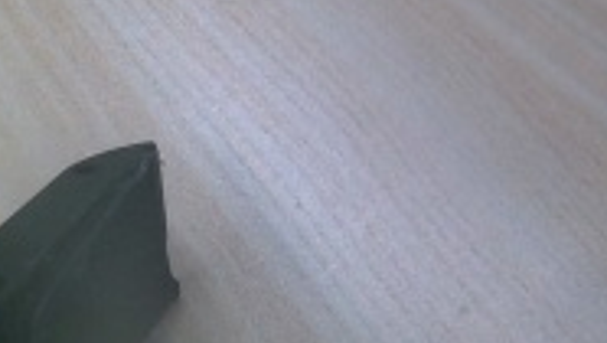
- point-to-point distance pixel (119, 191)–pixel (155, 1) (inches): 2.3
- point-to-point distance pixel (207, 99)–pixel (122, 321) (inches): 1.9
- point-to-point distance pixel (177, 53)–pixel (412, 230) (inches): 2.0
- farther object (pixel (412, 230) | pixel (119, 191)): pixel (412, 230)
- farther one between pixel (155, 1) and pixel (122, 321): pixel (155, 1)
